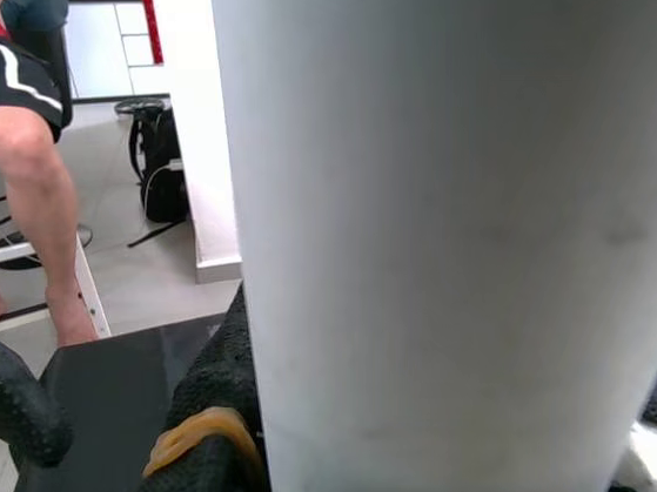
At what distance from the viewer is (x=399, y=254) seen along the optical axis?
0.051 m

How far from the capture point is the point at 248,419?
0.218 feet

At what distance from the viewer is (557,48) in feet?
0.144

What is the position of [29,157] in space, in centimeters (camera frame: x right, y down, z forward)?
(-53.9, -16.0, 87.6)

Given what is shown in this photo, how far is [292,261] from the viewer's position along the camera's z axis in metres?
0.056

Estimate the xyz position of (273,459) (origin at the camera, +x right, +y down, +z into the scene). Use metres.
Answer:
(-0.007, 0.029, 0.066)

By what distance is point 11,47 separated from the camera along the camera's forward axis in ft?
3.154

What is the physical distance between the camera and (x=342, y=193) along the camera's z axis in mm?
51

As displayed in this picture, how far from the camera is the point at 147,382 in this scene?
303 millimetres

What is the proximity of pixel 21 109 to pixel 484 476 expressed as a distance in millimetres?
1052

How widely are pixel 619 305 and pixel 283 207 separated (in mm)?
39

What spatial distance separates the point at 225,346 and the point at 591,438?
0.173 feet

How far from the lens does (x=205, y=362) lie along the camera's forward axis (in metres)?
0.071

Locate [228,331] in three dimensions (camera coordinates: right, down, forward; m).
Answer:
(-0.017, 0.014, 0.081)

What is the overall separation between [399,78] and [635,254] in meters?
0.031

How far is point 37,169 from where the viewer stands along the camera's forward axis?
88.8cm

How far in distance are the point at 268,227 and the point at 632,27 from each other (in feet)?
0.137

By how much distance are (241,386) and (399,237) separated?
0.108 ft
